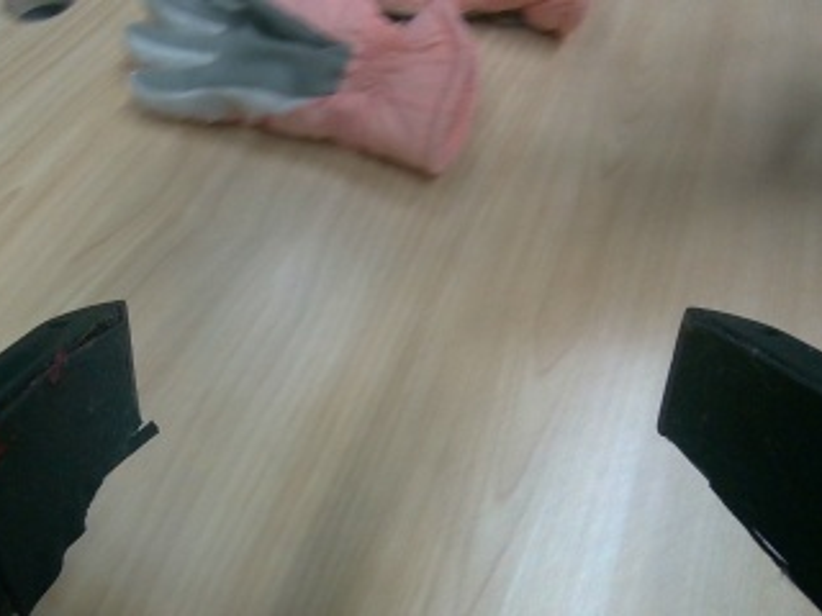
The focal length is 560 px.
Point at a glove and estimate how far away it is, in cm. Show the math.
Location: (312, 70)
Opposite edges: (134, 87), (476, 87)
Size in the image = 476 − 134 = 342 px
Physical size ≈ 18.8 cm
Depth = focal length × physical size / size in the image = 560 × 18.8 / 342 = 30.8 cm
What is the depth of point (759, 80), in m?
0.340
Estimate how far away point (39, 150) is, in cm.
31.3
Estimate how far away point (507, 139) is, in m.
0.315
